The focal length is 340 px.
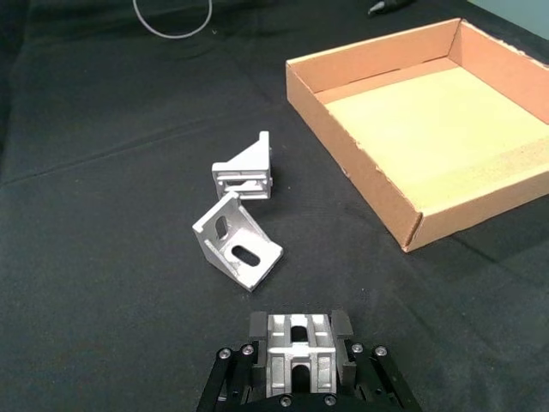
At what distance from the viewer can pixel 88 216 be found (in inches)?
10.29

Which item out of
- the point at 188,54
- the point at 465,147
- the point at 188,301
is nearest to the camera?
the point at 188,301

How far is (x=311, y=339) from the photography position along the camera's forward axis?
144mm

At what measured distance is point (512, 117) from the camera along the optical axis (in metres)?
0.313

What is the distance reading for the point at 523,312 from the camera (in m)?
0.201

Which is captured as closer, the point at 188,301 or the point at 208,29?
the point at 188,301

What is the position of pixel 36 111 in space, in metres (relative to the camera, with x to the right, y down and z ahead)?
(-0.250, -0.101, 0.353)

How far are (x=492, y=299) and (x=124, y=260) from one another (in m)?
0.243

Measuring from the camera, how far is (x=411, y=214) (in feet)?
0.671

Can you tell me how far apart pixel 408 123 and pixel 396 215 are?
13.1 centimetres

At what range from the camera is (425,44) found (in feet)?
1.174

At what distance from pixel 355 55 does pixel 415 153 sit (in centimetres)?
12.1

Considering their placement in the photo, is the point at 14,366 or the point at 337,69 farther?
the point at 337,69

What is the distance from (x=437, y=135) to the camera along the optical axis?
30.1 cm

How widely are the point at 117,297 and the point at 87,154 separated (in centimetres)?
15.5

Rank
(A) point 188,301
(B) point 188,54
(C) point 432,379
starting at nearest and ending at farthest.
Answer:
(C) point 432,379 → (A) point 188,301 → (B) point 188,54

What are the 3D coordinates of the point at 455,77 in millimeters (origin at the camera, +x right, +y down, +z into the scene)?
(192, -137, 355)

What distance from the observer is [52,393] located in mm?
186

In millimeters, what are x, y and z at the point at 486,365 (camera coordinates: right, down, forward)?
(117, 87, 185)

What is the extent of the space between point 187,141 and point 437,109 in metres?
0.240

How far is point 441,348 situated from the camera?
0.191m

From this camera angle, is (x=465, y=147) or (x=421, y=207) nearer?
(x=421, y=207)

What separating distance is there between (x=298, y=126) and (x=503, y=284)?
204 millimetres
